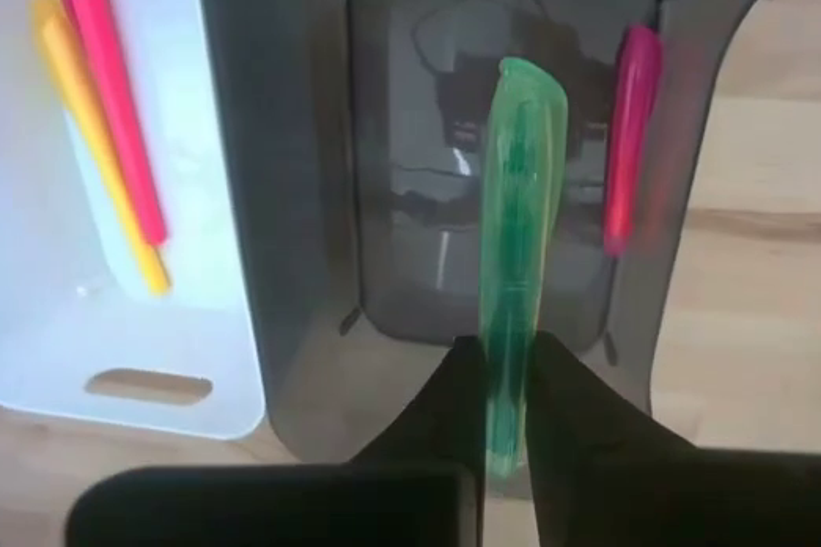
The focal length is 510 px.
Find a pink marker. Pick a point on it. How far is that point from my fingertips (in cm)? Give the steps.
Where the fingertips would meet: at (498, 357), depth ≈ 10.9 cm
Pink marker: at (639, 65), depth ≈ 18.5 cm
Forward = object depth − fingertip depth = 18.5 − 10.9 = 7.6 cm
Right of the fingertips ≈ 5.9 cm
Down from the fingertips ≈ -9.4 cm
Total distance = √(forward² + right² + down²) = √(7.6² + 5.9² + (-9.4)²) = 13.5 cm
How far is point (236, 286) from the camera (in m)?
0.26
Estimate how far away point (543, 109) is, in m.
0.09
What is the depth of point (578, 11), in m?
0.19
